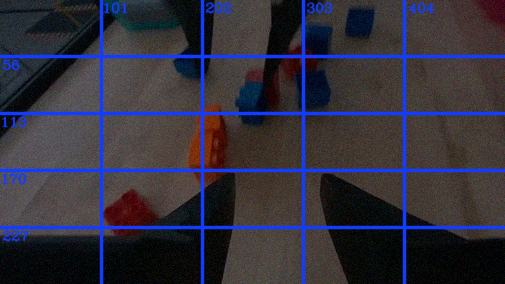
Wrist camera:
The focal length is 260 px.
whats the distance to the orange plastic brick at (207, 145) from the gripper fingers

Approx. 0.119 meters

